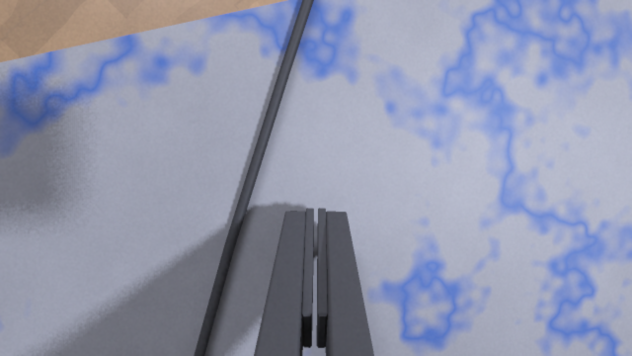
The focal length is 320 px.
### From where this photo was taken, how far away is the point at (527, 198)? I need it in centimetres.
11.3cm

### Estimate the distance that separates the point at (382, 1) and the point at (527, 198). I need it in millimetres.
83mm

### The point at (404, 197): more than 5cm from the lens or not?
yes

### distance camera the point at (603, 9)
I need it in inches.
4.4in

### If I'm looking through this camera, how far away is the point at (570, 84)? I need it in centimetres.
11.2cm

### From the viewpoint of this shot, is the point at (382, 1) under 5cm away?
no

